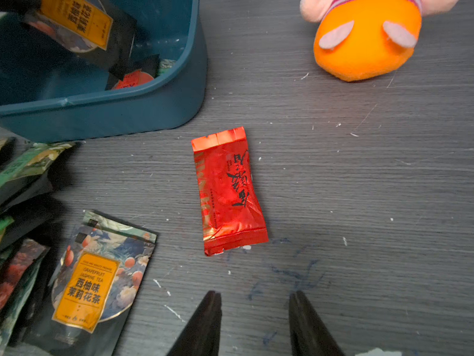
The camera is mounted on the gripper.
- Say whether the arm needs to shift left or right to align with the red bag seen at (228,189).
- left
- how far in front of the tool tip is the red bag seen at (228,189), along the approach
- about 3.7 in
